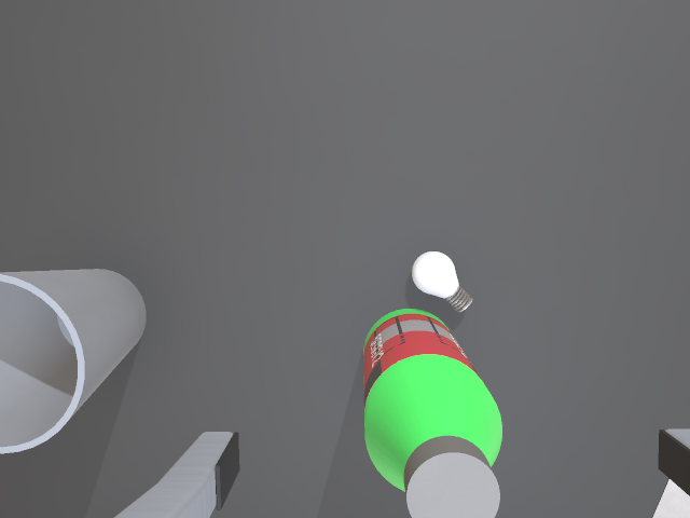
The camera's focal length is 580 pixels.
[request] Which one is more distant from the lens: the cup at pixel [49, 349] or the bottle at pixel [429, 418]?
[reply] cup
[request] What depth would a depth sensor at the camera report for the bulb at pixel [440, 278]? Use centimetres. Digits only.
[reply] 32.4
[request] depth of the spot at [281, 22]
Use centimetres. Digits only.
[reply] 33.4
[request] How far is the spot at [536, 408] from me, looking through this camera? Use centimetres. Digits only.
[reply] 35.6
